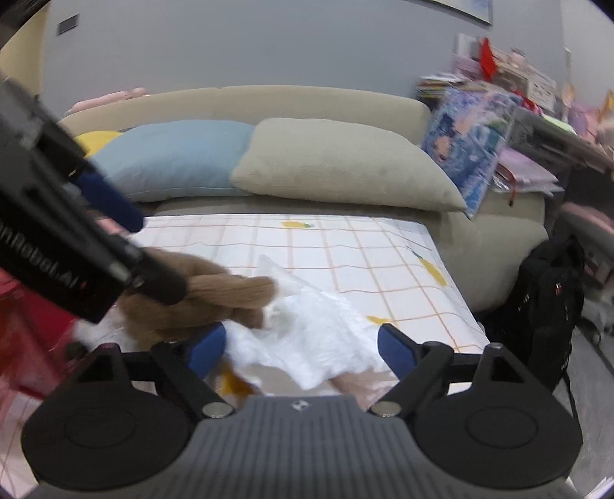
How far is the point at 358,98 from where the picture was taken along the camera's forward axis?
1081 mm

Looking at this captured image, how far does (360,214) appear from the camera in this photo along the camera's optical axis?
515mm

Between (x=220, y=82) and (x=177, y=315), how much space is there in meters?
1.341

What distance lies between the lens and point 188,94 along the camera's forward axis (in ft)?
3.409

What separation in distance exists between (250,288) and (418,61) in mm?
1526

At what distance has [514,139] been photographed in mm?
797

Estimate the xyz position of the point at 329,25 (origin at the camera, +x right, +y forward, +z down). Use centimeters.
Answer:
(13.0, 102.3, -110.2)

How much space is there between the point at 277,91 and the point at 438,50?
0.904 metres

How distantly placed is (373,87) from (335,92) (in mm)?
264

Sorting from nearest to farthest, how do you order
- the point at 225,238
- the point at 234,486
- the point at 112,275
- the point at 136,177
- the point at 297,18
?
the point at 234,486 → the point at 112,275 → the point at 225,238 → the point at 136,177 → the point at 297,18

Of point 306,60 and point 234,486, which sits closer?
point 234,486

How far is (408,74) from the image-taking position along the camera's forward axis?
1.158 metres

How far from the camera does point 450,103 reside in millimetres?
645

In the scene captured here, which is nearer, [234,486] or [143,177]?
[234,486]

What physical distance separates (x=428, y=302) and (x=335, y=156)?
31.7 cm

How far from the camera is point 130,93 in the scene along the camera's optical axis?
1.077 meters

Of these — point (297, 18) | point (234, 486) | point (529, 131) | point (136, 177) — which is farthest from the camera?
point (297, 18)

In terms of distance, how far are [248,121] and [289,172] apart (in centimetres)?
73.3

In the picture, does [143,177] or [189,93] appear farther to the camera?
[189,93]

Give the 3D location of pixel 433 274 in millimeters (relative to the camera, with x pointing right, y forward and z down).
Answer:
(185, 378, 22)

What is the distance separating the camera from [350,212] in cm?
51.5

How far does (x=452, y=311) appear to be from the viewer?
0.902 ft

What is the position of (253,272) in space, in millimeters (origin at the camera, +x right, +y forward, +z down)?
(-55, 327, 16)
